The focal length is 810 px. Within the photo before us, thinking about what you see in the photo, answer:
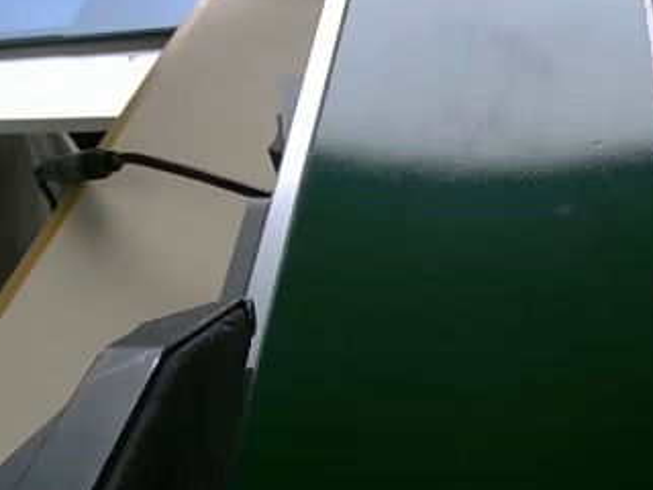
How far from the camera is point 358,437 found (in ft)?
0.43

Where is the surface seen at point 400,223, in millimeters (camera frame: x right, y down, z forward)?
(15, -4, 159)

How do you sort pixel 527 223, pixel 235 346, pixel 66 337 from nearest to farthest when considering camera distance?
pixel 235 346, pixel 527 223, pixel 66 337

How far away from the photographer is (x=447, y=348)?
0.458ft

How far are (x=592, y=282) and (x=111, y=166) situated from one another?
7.78 inches

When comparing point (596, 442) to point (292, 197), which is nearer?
point (596, 442)

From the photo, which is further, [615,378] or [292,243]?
[292,243]

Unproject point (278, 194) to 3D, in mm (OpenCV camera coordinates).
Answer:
(-10, -11, 175)

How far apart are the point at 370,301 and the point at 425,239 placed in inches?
0.66

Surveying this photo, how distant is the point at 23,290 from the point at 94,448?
23.0cm

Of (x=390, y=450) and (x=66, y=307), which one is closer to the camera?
(x=390, y=450)

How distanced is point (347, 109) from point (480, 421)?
85 mm

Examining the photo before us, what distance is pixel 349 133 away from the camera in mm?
180

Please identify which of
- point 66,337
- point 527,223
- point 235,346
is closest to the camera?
point 235,346

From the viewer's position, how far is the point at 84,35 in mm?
520

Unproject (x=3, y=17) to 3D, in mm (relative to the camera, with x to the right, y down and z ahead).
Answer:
(-205, -146, 559)

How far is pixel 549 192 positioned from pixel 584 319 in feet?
0.10

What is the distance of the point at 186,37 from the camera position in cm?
34.6

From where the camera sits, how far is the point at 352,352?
14.3 centimetres

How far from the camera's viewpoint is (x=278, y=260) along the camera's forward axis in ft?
0.54

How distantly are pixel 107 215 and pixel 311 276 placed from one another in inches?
6.31

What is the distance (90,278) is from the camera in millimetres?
280

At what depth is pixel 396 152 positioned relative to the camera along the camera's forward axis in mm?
172
